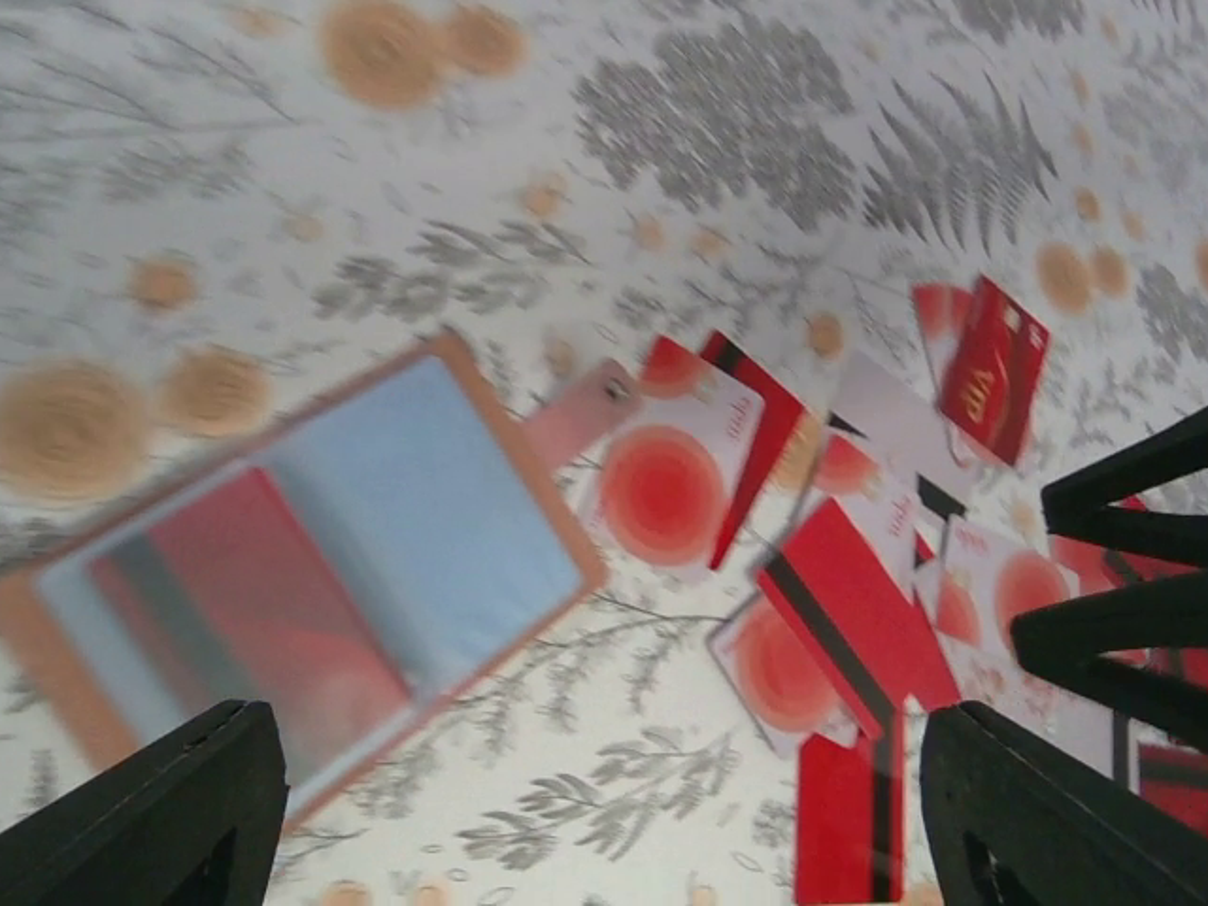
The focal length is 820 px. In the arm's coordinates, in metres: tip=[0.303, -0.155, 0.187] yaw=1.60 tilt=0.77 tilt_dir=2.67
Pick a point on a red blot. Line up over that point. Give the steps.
Red blot: pixel (661, 495)
Going straight down, the gripper lands at: (369, 681)
Offset right in the picture ~ 0.107 m
Offset up in the picture ~ 0.064 m
Picture right, in the arm's axes = (cos(yaw), sin(yaw)) = (cos(1.60), sin(1.60)) = (-0.029, 1.000)
Picture up, in the arm's axes = (-sin(yaw), cos(yaw)) = (-1.000, -0.029)
Move = offset right * picture right + offset up * picture up = 0.107 * (-0.029, 1.000) + 0.064 * (-1.000, -0.029) = (-0.067, 0.105) m
Target = tip + move = (0.303, -0.155) + (-0.067, 0.105) = (0.236, -0.050) m
Distance to move = sqrt((-0.067)**2 + 0.105**2) = 0.125 m
Lined up already (within 0.02 m)? 0.125 >= 0.02, so no
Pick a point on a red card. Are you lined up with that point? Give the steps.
Red card: pixel (995, 372)
Going straight down, the gripper lands at: (369, 681)
Offset right in the picture ~ 0.295 m
Offset up in the picture ~ 0.135 m
Picture right, in the arm's axes = (cos(yaw), sin(yaw)) = (cos(1.60), sin(1.60)) = (-0.029, 1.000)
Picture up, in the arm's axes = (-sin(yaw), cos(yaw)) = (-1.000, -0.029)
Move = offset right * picture right + offset up * picture up = 0.295 * (-0.029, 1.000) + 0.135 * (-1.000, -0.029) = (-0.144, 0.291) m
Target = tip + move = (0.303, -0.155) + (-0.144, 0.291) = (0.159, 0.136) m
Distance to move = sqrt((-0.144)**2 + 0.291**2) = 0.325 m
Lined up (within 0.02 m)? 0.325 >= 0.02, so no
